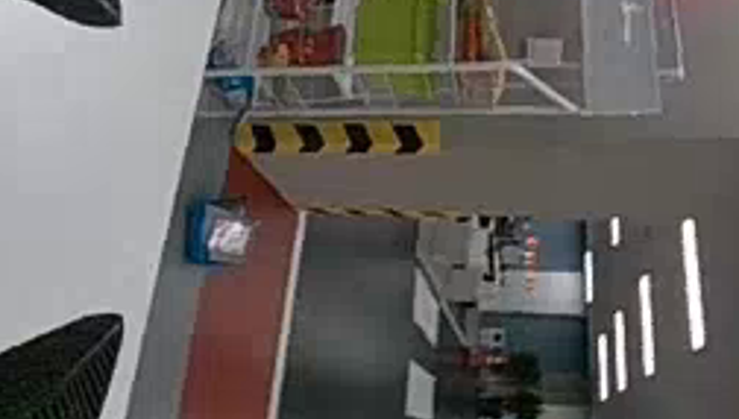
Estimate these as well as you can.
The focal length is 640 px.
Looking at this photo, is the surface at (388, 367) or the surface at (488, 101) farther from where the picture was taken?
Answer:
the surface at (388, 367)
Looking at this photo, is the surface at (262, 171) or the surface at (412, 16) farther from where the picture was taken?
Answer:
the surface at (262, 171)
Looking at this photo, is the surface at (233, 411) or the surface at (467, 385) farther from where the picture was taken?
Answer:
the surface at (467, 385)
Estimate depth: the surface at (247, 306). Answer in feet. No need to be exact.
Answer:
about 9 feet
